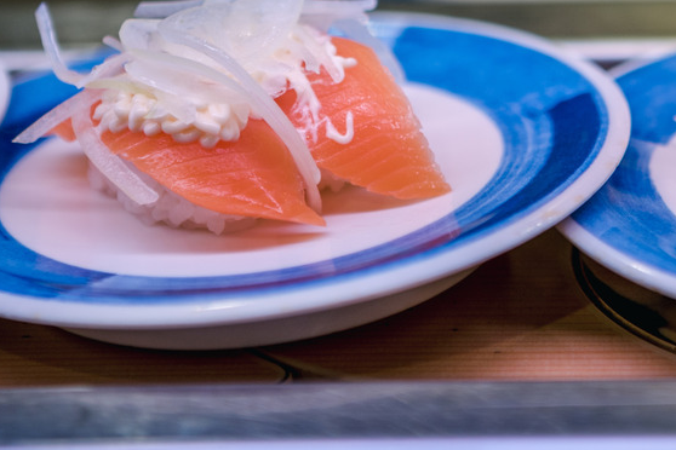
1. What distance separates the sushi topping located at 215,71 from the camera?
22.8 centimetres.
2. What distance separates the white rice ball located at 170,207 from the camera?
23.6 centimetres.
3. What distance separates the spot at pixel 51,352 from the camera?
21.3 centimetres.
